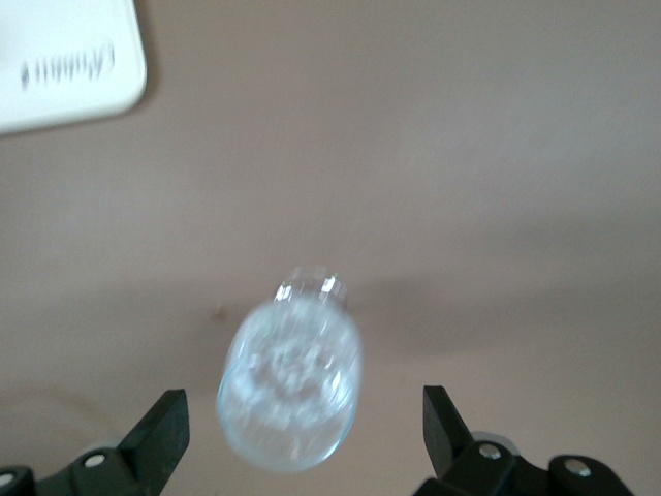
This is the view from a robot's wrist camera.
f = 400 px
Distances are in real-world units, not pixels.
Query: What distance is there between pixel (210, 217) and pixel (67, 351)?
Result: ~19.5 cm
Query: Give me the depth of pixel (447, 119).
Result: ~37.1 cm
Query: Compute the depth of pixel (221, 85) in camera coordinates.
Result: ~37.1 cm
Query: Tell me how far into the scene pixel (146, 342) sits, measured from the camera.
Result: ~38.8 cm
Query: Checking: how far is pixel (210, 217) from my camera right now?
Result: ~37.9 cm
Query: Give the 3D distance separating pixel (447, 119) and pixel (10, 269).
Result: ~44.2 cm
